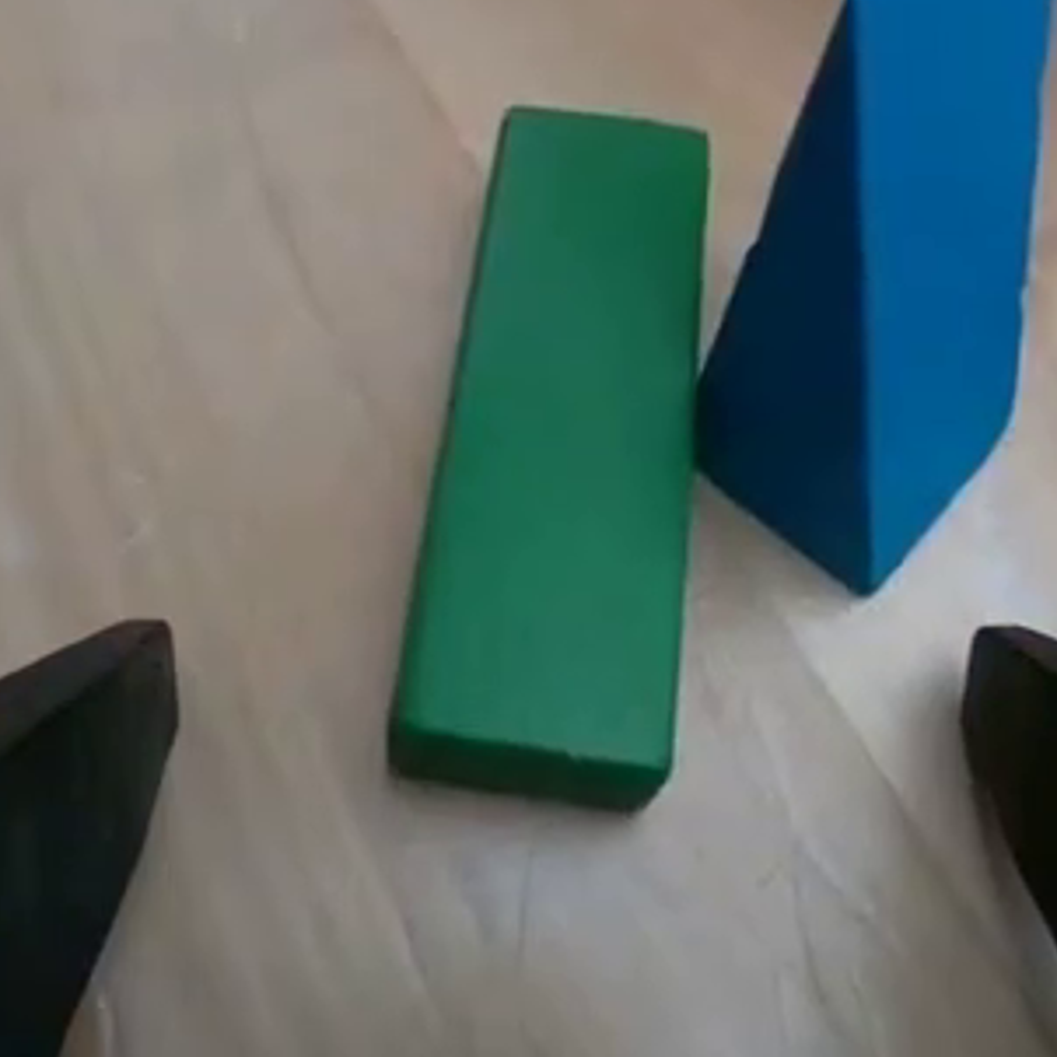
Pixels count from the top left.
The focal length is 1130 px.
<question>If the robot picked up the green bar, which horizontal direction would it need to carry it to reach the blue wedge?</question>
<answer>right</answer>
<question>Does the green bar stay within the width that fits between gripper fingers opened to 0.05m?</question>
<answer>Yes</answer>
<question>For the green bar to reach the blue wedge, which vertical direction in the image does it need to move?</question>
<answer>up</answer>
